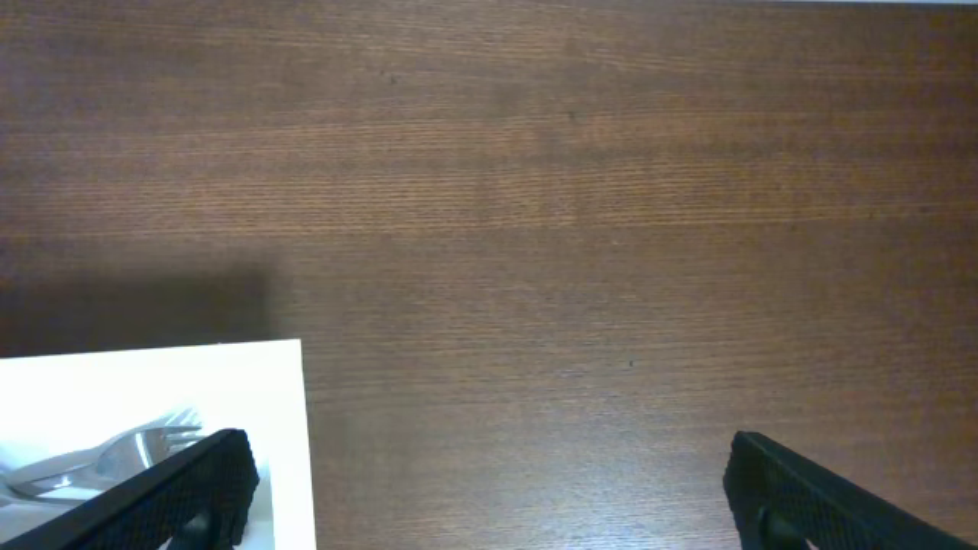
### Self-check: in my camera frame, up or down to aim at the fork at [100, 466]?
That's a move down.

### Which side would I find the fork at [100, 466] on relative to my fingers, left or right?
Left for the fork at [100, 466].

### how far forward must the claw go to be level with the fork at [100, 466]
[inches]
4.9 inches ahead.

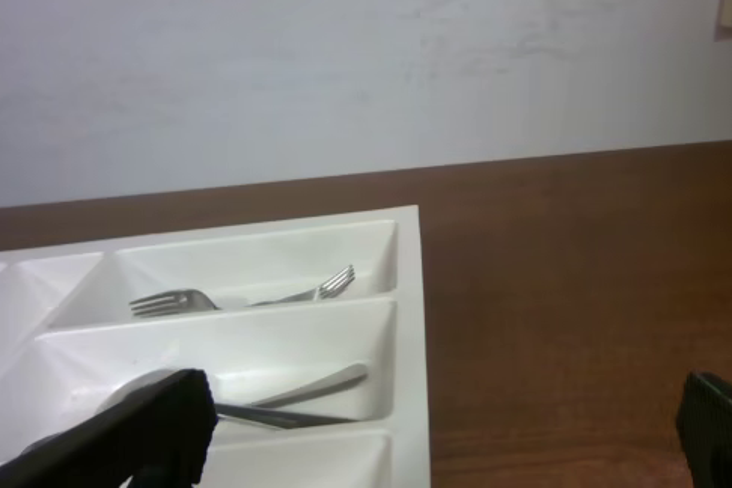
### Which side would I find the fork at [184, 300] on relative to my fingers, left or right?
Left for the fork at [184, 300].

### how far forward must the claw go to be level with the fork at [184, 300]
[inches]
9.7 inches ahead.

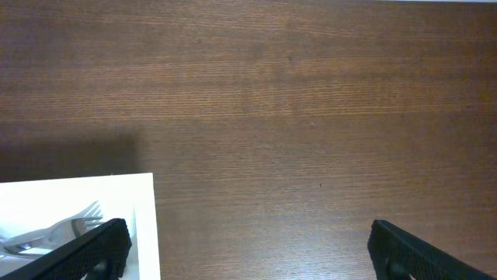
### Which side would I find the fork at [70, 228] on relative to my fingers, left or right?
Left for the fork at [70, 228].

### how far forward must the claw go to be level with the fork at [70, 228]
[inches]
5.2 inches ahead.

